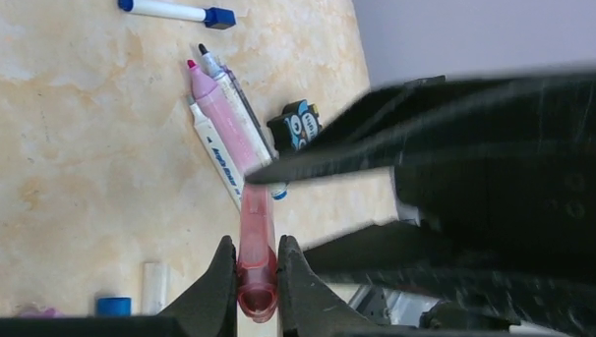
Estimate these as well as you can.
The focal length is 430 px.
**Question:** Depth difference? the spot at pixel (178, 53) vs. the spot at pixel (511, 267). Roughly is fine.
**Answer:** 137 millimetres.

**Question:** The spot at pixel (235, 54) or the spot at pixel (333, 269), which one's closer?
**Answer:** The spot at pixel (333, 269).

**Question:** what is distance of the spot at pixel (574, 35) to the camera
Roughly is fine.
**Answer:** 568 millimetres.

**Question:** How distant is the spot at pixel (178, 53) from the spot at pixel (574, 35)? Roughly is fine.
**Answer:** 517 millimetres.

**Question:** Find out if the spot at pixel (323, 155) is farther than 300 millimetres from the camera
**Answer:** No.

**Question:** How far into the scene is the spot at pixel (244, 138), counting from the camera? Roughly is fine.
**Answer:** 324 millimetres.

